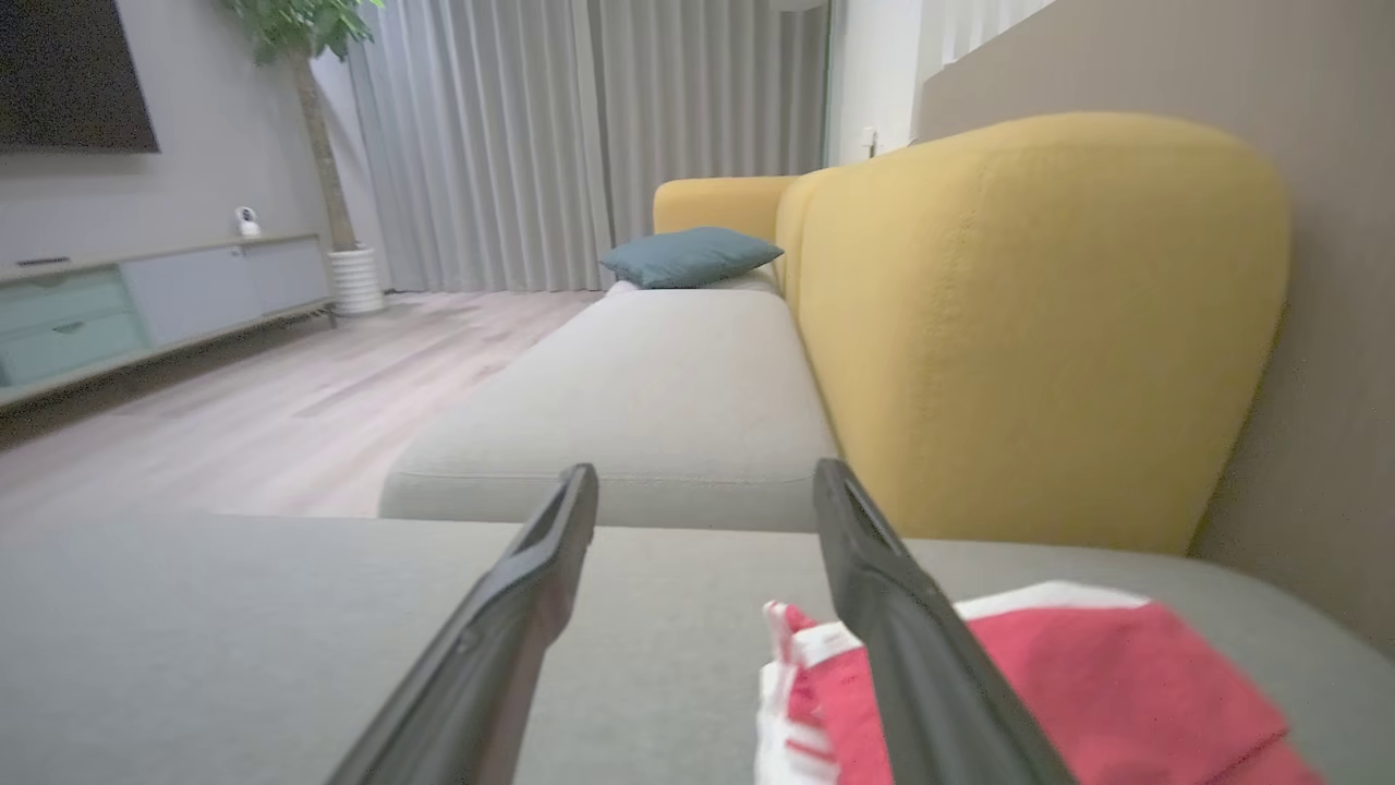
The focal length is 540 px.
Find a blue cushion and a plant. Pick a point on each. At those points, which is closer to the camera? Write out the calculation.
Blue cushion: at (680, 260), depth ≈ 162.3 cm
Plant: at (298, 28), depth ≈ 255.7 cm
Depths: 162.3 < 255.7
Closer: blue cushion
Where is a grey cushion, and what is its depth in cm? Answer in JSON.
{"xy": [666, 394], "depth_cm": 74.7}
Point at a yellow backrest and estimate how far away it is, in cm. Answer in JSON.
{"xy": [1043, 257], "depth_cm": 41.3}
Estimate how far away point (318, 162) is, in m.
2.949
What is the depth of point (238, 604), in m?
0.350
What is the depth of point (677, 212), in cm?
271.0
